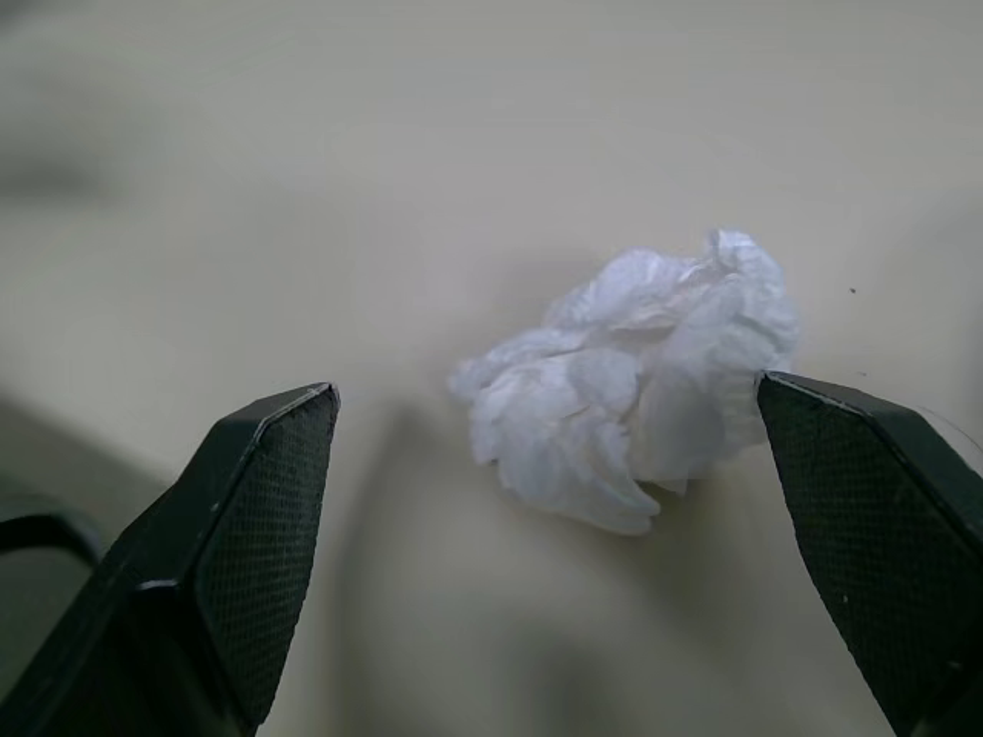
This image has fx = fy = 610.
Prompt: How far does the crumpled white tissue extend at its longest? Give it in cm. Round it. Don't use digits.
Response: Six centimetres.

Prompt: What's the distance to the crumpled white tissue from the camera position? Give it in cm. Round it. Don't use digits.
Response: Ten centimetres.

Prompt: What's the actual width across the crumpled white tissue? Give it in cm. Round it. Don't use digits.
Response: Four centimetres.

